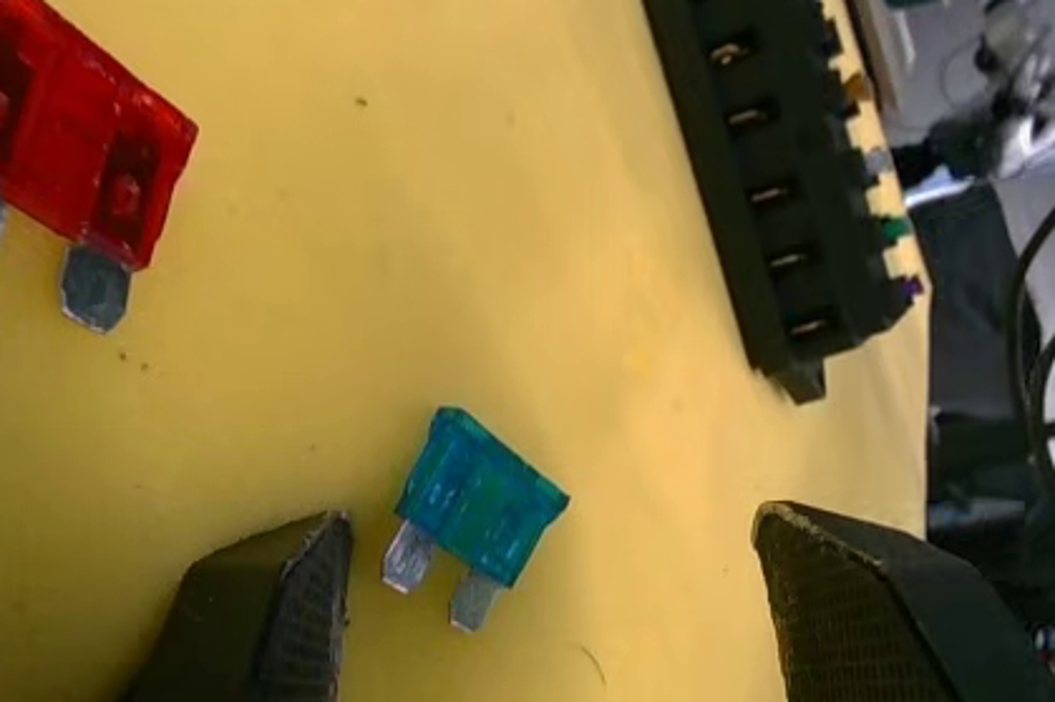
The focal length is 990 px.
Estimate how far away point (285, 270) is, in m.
0.100
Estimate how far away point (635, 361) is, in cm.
16.8
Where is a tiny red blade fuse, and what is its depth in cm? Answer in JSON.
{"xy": [33, 122], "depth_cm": 7.5}
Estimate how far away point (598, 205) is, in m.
0.171
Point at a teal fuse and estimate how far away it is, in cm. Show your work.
Position in the image: (474, 499)
Endpoints: (412, 591), (508, 449)
Size in pixels = √((508 - 412)² + (591 - 449)²) = 171 px
Physical size ≈ 1.9 cm
Distance = focal length · physical size / size in pixels = 990 · 1.9 / 171 = 11.0 cm
